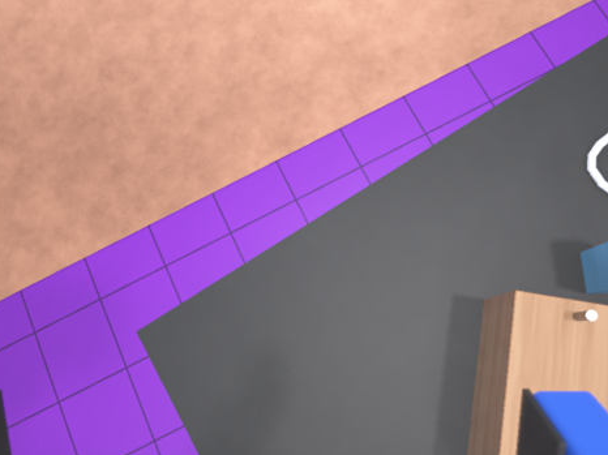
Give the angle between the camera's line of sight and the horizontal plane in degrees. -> 77 degrees
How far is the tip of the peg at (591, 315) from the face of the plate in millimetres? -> 18 millimeters
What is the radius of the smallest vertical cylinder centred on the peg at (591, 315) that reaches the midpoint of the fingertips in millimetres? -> 125 millimeters
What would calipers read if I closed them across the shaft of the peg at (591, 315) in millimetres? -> 4 millimeters
